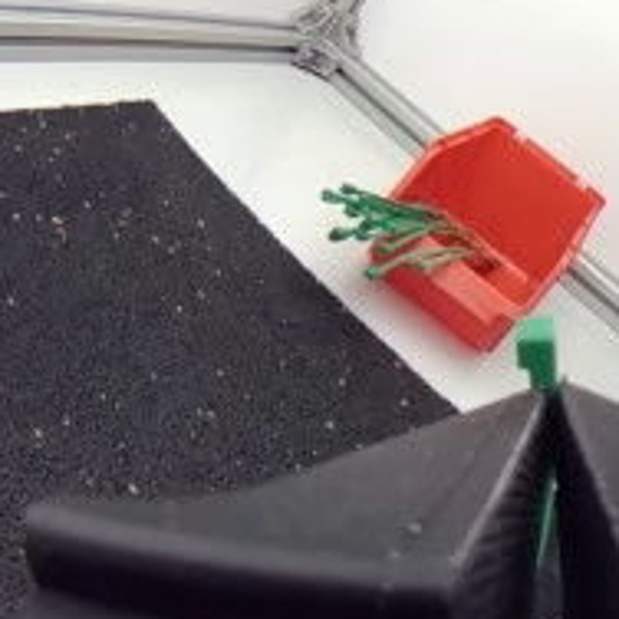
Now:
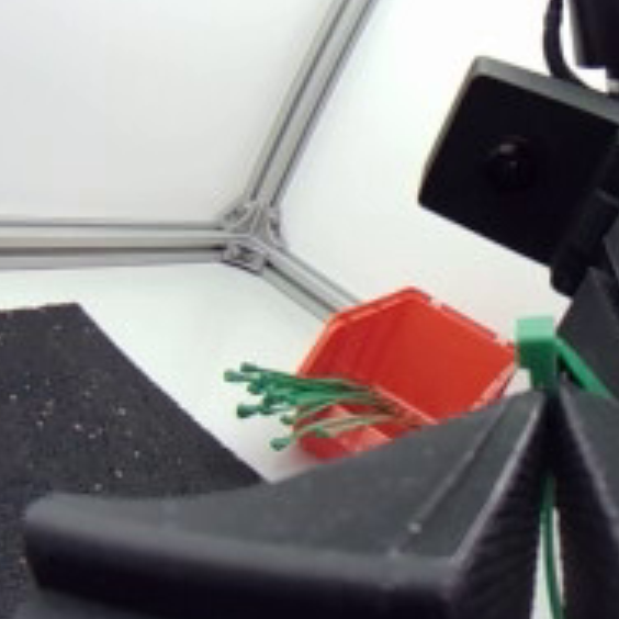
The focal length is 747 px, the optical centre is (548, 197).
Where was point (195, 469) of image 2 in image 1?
[277, 291]
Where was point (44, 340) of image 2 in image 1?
[118, 141]
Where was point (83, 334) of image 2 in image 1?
[159, 135]
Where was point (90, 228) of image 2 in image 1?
[166, 21]
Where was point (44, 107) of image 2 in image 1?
out of view
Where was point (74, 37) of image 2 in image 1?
out of view
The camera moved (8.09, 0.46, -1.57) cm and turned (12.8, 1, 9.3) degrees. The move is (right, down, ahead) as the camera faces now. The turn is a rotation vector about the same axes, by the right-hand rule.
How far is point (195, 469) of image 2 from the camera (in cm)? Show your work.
Match in image 1: (277, 291)
Lens distortion: too large to triangulate
Depth by eye ≈ 47.3 cm
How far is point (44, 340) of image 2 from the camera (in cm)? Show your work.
Match in image 1: (118, 141)
Lens distortion: too large to triangulate
Depth by eye ≈ 49.5 cm
